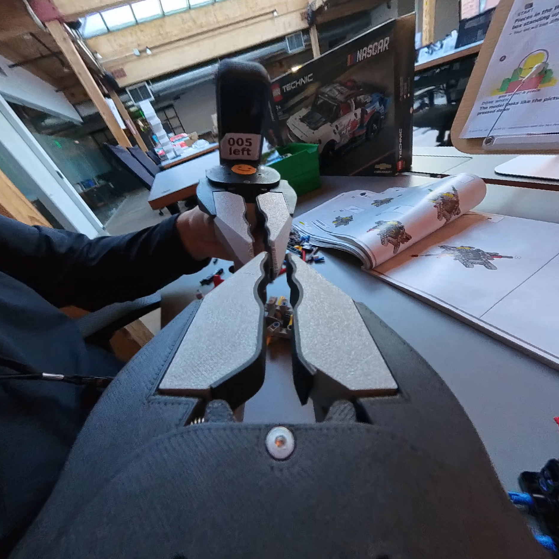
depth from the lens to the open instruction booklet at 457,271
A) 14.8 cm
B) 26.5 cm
B)
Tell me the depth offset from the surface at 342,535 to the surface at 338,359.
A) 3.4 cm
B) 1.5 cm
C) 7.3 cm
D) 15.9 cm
A)
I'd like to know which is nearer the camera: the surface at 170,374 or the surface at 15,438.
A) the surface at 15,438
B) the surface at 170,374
B)
